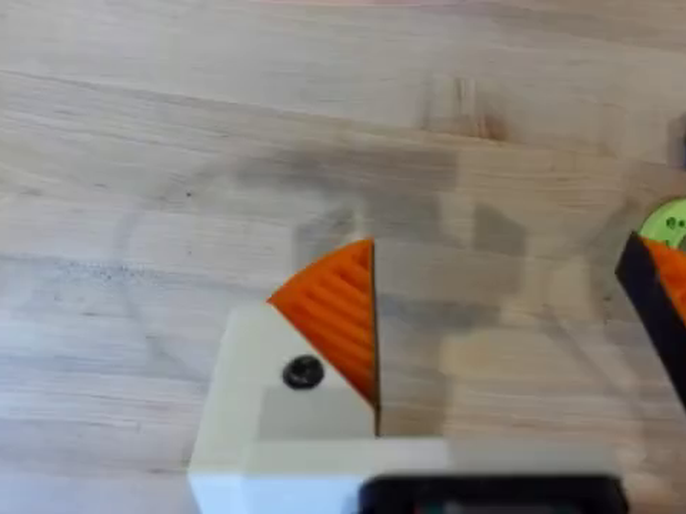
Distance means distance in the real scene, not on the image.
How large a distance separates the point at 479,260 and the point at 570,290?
8.4 centimetres

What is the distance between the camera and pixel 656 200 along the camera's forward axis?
0.433 meters

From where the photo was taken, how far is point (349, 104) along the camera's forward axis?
42.6 centimetres

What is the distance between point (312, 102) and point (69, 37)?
194 mm

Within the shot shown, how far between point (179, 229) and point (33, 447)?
8.37 inches

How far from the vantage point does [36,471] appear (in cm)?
43.4

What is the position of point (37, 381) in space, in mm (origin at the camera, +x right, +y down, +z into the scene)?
(-244, 100, 431)

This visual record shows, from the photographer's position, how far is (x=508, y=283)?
43.4 cm

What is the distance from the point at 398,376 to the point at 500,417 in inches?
3.81

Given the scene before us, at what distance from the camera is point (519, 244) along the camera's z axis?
1.419 feet

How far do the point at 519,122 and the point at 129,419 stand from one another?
404mm

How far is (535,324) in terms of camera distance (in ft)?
1.430

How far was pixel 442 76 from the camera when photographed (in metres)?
0.426

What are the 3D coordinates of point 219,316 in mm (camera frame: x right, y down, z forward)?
(-101, 48, 431)

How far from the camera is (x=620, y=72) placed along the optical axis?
428mm

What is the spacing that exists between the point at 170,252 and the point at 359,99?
0.646 ft

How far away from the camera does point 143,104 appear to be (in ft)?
1.389

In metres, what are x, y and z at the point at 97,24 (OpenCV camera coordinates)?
(-0.191, -0.182, 0.420)
